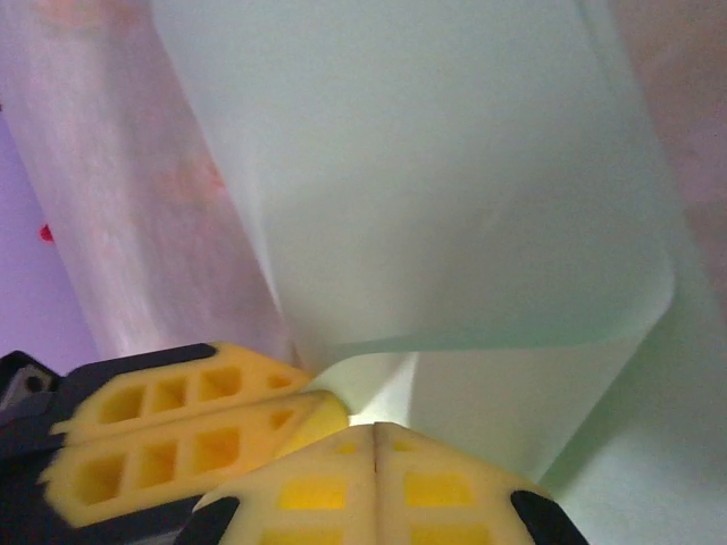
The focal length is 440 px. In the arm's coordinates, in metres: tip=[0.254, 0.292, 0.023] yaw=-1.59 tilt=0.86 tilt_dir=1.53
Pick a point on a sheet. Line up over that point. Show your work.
Sheet: pixel (454, 182)
Where the gripper would land: (407, 423)
Gap right in the image ≈ 0.009 m
Gap up in the image ≈ 0.055 m
Image right, in the arm's axes = (cos(yaw), sin(yaw)) = (cos(-1.59), sin(-1.59)) = (-0.019, -1.000)
Image up, in the arm's axes = (-sin(yaw), cos(yaw)) = (1.000, -0.019)
Move = gap right * image right + gap up * image up = 0.009 * (-0.019, -1.000) + 0.055 * (1.000, -0.019) = (0.055, -0.010) m
Target = tip + move = (0.254, 0.292) + (0.055, -0.010) = (0.309, 0.282) m
Distance to move = sqrt(0.055^2 + (-0.010)^2) = 0.056 m
Lined up to begin with (within 0.02 m)? 0.056 >= 0.02, so no
